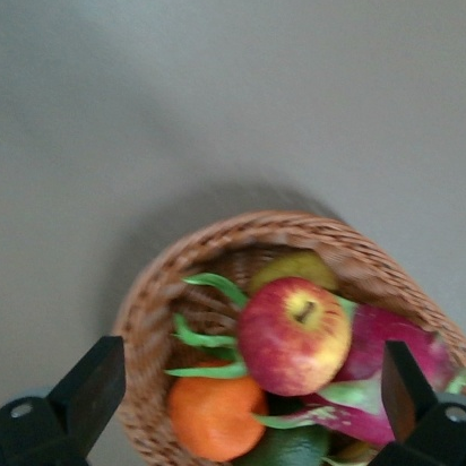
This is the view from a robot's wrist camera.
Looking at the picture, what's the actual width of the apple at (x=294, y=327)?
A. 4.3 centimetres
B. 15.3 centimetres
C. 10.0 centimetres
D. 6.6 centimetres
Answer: D. 6.6 centimetres
